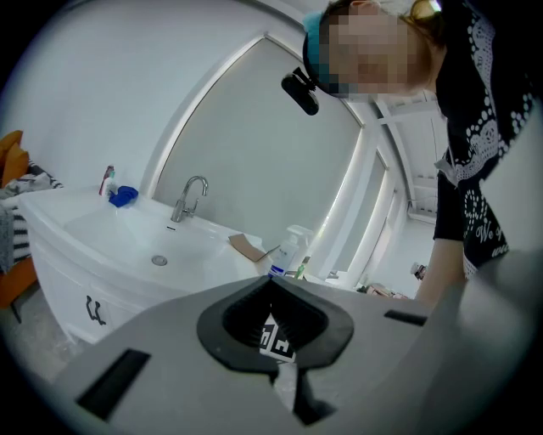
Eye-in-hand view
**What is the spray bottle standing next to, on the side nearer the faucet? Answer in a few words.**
A piece of brown cardboard

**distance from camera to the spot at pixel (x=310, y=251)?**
Around 138.3 cm.

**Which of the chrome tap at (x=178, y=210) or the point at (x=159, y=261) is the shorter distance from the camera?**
The point at (x=159, y=261).

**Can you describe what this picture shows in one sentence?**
A fisheye view over a grey surface shows a white sink cabinet with a metal faucet, a few items around the basin, and a person in a black and white patterned top leaning in on the right.

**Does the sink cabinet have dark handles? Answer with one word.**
Yes

